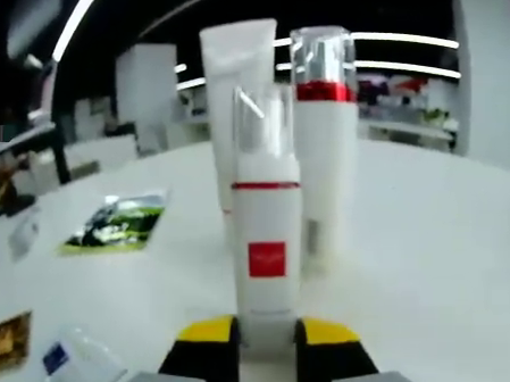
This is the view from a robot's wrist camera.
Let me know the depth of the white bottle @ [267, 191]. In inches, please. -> About 3.3 in.
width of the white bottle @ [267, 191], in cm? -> About 2.4 cm.
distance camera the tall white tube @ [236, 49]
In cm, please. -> About 14.8 cm.
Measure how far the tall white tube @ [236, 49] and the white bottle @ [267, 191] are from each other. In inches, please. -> About 5.2 in.
